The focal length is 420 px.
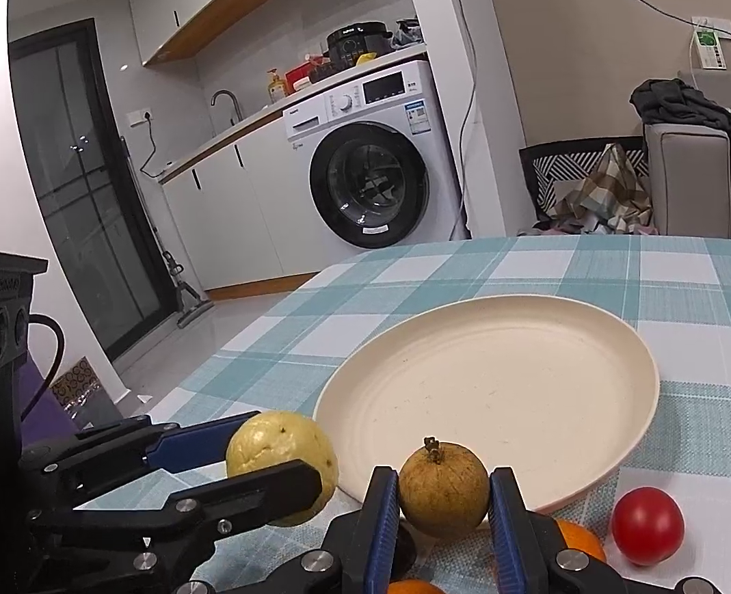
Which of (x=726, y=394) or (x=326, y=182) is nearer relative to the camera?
(x=726, y=394)

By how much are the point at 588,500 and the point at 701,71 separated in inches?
65.81

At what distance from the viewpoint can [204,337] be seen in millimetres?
1997

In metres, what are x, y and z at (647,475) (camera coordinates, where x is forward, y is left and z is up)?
(0.147, -0.128, -0.078)

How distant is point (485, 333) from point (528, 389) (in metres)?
0.073

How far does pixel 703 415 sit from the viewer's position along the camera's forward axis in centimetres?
16.1

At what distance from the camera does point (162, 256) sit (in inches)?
88.99

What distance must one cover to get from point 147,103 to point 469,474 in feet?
8.758

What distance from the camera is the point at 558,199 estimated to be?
5.235ft

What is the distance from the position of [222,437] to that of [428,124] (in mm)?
1277

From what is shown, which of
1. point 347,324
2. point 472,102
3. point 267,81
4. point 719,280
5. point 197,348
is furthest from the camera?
point 267,81

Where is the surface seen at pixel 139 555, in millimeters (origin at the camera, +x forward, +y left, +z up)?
(85, 65, -63)

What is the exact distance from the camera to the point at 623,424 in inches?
6.64

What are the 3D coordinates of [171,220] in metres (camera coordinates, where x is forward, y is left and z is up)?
(2.284, 1.158, 0.493)

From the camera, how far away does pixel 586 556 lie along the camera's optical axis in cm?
6.4

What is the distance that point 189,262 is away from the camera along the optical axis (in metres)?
2.392

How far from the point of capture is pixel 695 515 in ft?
0.383

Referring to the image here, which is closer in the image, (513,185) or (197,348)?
(513,185)

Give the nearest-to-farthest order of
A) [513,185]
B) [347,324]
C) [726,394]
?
[726,394] → [347,324] → [513,185]

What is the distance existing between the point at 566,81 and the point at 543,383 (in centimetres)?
164.7

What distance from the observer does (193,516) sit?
106 mm

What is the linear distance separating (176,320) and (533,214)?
2.007 meters

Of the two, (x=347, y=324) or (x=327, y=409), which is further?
(x=347, y=324)
